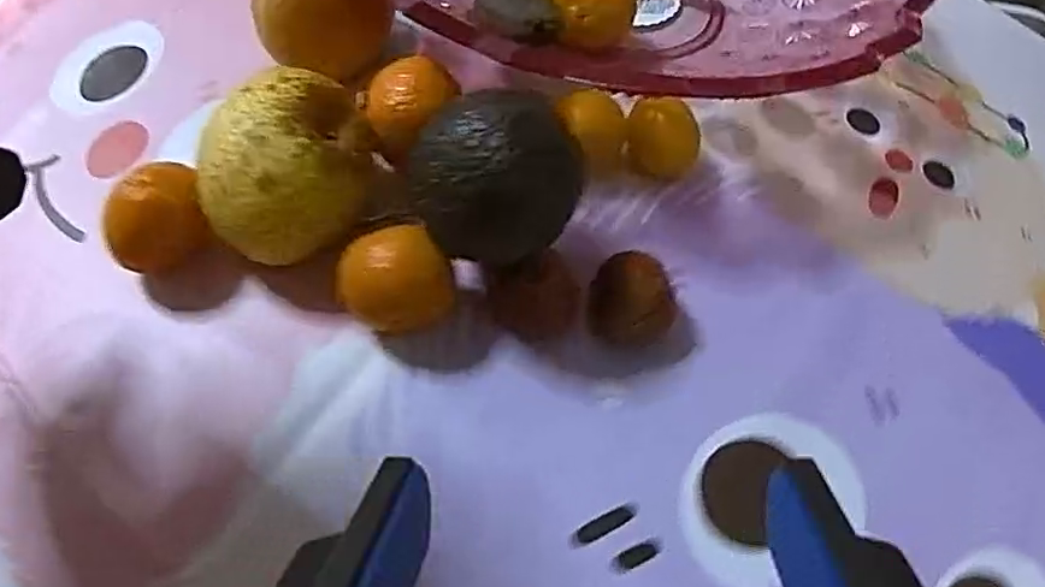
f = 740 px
Cutting away the image from the top down, is the dark avocado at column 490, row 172 gone before the brown wrinkled fruit at column 631, row 296?
Options: no | yes
yes
Discarding the one that sits lower in the picture, which of the brown wrinkled fruit at column 631, row 296 or the dark avocado is kept?
Options: the brown wrinkled fruit | the dark avocado
the dark avocado
